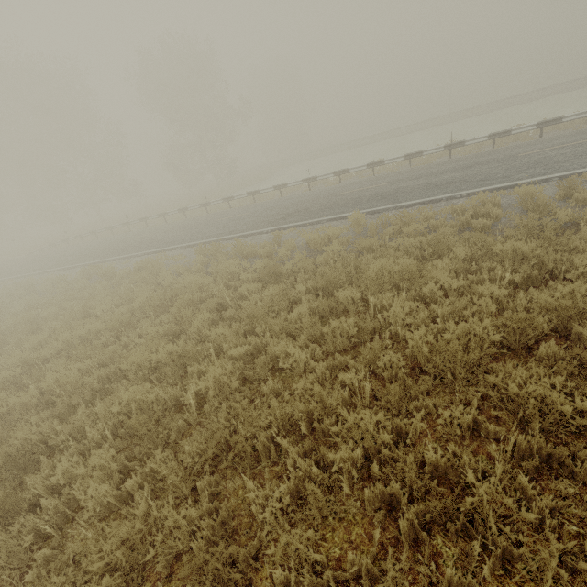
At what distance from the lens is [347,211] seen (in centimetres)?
1182

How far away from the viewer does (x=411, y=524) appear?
8.55ft

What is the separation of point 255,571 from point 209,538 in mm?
529

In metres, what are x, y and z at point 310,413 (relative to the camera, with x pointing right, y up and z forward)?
(0.23, -1.62, 3.96)

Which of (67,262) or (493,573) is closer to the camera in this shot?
(493,573)

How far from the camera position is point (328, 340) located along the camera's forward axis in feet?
16.5

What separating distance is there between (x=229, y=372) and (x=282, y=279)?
3676 millimetres

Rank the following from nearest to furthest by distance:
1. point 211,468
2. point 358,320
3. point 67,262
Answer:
point 211,468
point 358,320
point 67,262

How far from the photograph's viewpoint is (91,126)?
33.4 meters

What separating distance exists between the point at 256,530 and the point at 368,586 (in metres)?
1.19

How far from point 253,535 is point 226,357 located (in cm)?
281

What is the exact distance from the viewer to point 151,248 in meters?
15.8

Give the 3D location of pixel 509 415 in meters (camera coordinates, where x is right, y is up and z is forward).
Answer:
(2.53, -1.42, 3.43)

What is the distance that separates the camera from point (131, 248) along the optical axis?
17.1 m

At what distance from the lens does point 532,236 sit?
646 cm

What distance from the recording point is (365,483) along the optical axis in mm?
3193

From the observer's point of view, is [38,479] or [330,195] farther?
[330,195]

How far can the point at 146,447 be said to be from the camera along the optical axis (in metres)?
4.11

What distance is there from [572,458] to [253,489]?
10.9ft

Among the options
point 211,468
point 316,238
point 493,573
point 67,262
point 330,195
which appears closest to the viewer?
point 493,573

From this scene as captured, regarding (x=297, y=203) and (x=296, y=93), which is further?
(x=296, y=93)
